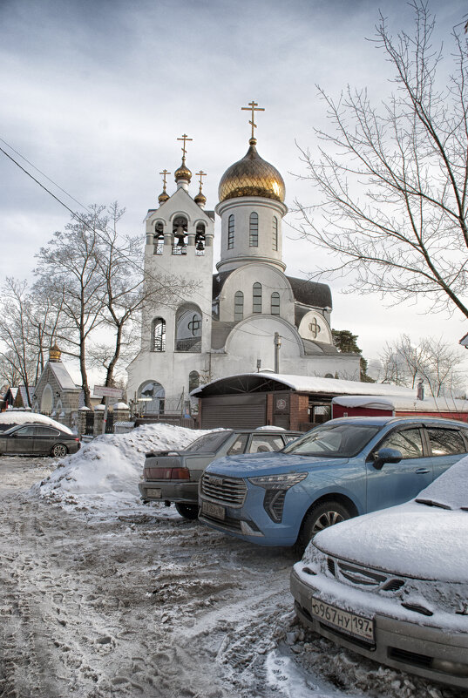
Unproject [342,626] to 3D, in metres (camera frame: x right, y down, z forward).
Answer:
(0.64, 1.64, 2.99)

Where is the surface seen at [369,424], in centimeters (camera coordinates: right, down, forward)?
(170, 95, 630)

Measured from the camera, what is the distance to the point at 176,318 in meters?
39.6

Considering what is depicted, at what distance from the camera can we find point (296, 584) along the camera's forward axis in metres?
3.47

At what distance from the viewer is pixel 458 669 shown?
2527mm

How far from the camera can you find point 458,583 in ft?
8.82

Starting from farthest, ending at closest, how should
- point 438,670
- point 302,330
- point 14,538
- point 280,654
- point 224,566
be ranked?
point 302,330, point 14,538, point 224,566, point 280,654, point 438,670

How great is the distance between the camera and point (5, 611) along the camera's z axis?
407cm

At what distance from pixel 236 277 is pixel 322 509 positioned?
36598 millimetres

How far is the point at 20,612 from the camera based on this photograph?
13.3ft

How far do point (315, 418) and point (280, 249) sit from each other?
2723 cm

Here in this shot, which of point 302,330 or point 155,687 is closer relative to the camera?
point 155,687

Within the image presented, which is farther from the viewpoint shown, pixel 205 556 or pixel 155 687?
pixel 205 556

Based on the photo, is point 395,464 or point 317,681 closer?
point 317,681

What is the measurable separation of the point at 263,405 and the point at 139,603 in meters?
17.0

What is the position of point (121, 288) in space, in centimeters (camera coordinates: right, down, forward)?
(-644, -349, 2889)

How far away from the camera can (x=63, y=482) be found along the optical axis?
1044 cm

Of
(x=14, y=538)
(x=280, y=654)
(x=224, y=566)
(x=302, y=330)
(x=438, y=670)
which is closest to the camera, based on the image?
(x=438, y=670)

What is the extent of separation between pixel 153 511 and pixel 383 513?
5.69 meters

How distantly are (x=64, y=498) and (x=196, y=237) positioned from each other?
30619 mm

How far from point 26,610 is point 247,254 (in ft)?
136

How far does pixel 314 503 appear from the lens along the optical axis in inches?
212

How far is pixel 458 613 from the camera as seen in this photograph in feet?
8.54
